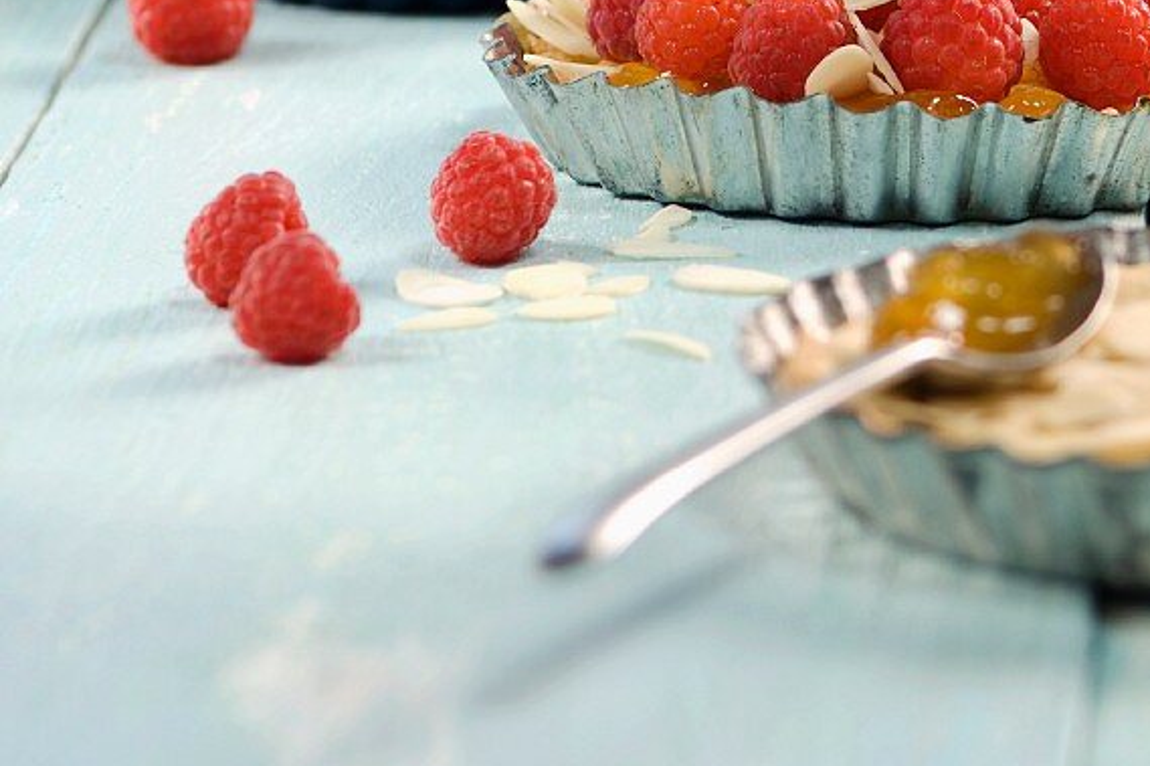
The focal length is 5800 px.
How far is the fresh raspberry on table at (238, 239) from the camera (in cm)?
85.9
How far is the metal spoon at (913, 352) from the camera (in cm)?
76.6
